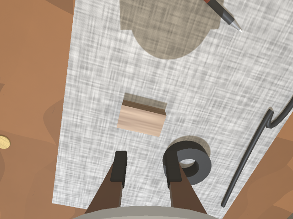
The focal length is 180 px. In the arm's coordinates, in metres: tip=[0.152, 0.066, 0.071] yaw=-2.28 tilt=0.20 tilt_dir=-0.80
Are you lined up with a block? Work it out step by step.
Block: at (141, 118)
Going straight down, the gripper lands at: (144, 93)
Gap right in the picture: about -0.003 m
Gap up in the picture: about -0.027 m
Picture right, in the arm's axes = (cos(yaw), sin(yaw)) = (cos(-2.28), sin(-2.28)) = (-0.651, -0.759)
Picture up, in the arm's axes = (-sin(yaw), cos(yaw)) = (0.759, -0.651)
Move = gap right * picture right + gap up * picture up = -0.003 * (-0.651, -0.759) + (-0.027) * (0.759, -0.651) = (-0.019, 0.020) m
New position = tip + move = (0.152, 0.066) + (-0.019, 0.020) = (0.133, 0.086) m
Length of the move = sqrt((-0.019)^2 + 0.020^2) = 0.028 m
Lined up (within 0.02 m)? 0.028 >= 0.02, so no
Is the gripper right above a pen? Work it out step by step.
Pen: at (223, 13)
Going straight down, the gripper lands at: (144, 93)
Gap right in the picture: about 0.081 m
Gap up in the picture: about 0.087 m
Picture right, in the arm's axes = (cos(yaw), sin(yaw)) = (cos(-2.28), sin(-2.28)) = (-0.651, -0.759)
Picture up, in the arm's axes = (-sin(yaw), cos(yaw)) = (0.759, -0.651)
Move = gap right * picture right + gap up * picture up = 0.081 * (-0.651, -0.759) + 0.087 * (0.759, -0.651) = (0.013, -0.118) m
New position = tip + move = (0.152, 0.066) + (0.013, -0.118) = (0.165, -0.052) m
Length of the move = sqrt(0.013^2 + (-0.118)^2) = 0.119 m
Lined up (within 0.02 m)? 0.119 >= 0.02, so no
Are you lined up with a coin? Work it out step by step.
Coin: at (4, 142)
Going straight down, the gripper lands at: (144, 93)
Gap right in the picture: about -0.192 m
Gap up in the picture: about -0.070 m
Picture right, in the arm's axes = (cos(yaw), sin(yaw)) = (cos(-2.28), sin(-2.28)) = (-0.651, -0.759)
Picture up, in the arm's axes = (-sin(yaw), cos(yaw)) = (0.759, -0.651)
Move = gap right * picture right + gap up * picture up = -0.192 * (-0.651, -0.759) + (-0.070) * (0.759, -0.651) = (0.072, 0.191) m
New position = tip + move = (0.152, 0.066) + (0.072, 0.191) = (0.224, 0.257) m
Length of the move = sqrt(0.072^2 + 0.191^2) = 0.204 m
Lined up (within 0.02 m)? 0.204 >= 0.02, so no
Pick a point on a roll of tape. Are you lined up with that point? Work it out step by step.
Roll of tape: at (194, 154)
Going straight down, the gripper lands at: (144, 93)
Gap right in the picture: about 0.067 m
Gap up in the picture: about -0.080 m
Picture right, in the arm's axes = (cos(yaw), sin(yaw)) = (cos(-2.28), sin(-2.28)) = (-0.651, -0.759)
Picture up, in the arm's axes = (-sin(yaw), cos(yaw)) = (0.759, -0.651)
Move = gap right * picture right + gap up * picture up = 0.067 * (-0.651, -0.759) + (-0.080) * (0.759, -0.651) = (-0.104, 0.001) m
New position = tip + move = (0.152, 0.066) + (-0.104, 0.001) = (0.048, 0.067) m
Length of the move = sqrt((-0.104)^2 + 0.001^2) = 0.104 m
Lined up (within 0.02 m)? 0.104 >= 0.02, so no
